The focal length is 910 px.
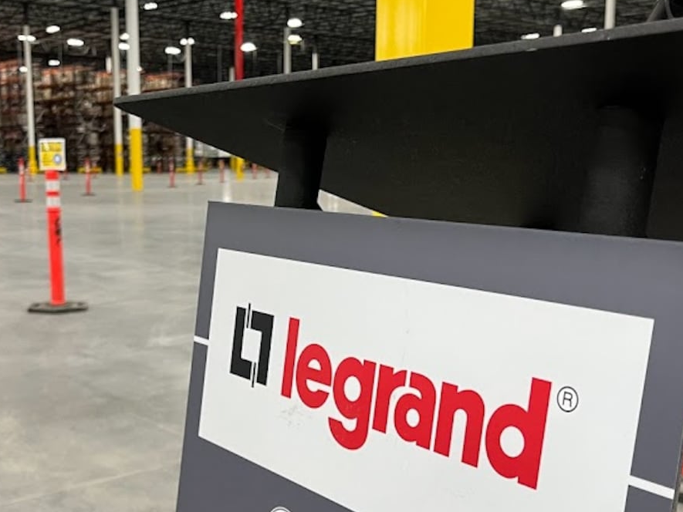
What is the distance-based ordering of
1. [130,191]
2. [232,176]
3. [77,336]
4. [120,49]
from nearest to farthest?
[77,336], [130,191], [232,176], [120,49]

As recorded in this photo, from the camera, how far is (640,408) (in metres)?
0.74

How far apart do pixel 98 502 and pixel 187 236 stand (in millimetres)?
9322

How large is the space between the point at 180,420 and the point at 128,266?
5.39m

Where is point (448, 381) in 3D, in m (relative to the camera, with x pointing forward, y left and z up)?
(0.90, -0.10, -0.12)

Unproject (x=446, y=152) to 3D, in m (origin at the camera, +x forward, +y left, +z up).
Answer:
(1.13, -0.13, 0.13)

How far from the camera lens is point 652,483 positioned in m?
0.73

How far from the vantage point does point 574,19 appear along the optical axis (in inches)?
1828

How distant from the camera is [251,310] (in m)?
1.15

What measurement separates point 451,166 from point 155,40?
47445 millimetres

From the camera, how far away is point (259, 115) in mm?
1206

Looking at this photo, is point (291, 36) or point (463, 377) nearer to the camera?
point (463, 377)

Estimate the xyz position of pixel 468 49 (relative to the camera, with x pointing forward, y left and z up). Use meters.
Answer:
(0.77, -0.10, 0.17)

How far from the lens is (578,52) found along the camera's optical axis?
734 millimetres

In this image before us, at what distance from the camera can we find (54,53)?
50.2 m

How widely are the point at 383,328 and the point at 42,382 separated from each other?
14.2ft

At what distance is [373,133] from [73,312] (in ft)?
20.2

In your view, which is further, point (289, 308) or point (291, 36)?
point (291, 36)

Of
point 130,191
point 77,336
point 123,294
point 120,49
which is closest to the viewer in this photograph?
point 77,336

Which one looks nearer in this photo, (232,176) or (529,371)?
(529,371)

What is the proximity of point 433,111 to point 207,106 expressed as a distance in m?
0.35

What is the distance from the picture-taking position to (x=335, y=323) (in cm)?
103

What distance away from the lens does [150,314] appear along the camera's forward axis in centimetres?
687
